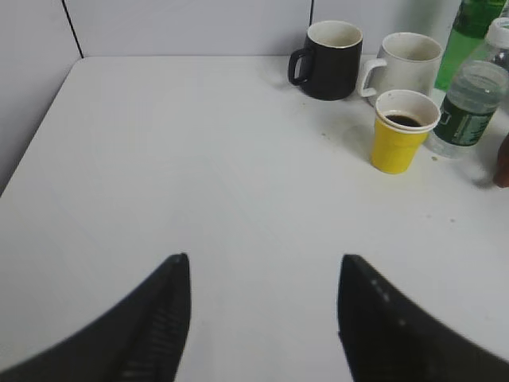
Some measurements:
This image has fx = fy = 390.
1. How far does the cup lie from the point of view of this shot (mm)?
440
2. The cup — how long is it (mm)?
100
